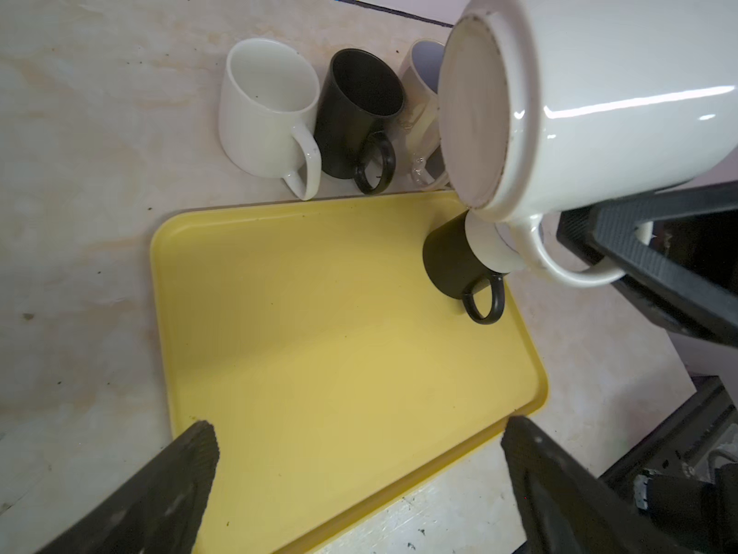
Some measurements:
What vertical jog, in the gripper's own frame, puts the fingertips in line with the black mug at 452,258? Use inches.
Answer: 2.3 in down.
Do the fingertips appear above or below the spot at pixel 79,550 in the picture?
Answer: Above.
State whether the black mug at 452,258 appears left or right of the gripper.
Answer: Right.
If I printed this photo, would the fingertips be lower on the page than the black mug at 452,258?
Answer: Yes.
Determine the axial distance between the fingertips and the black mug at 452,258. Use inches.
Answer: 9.4 in.
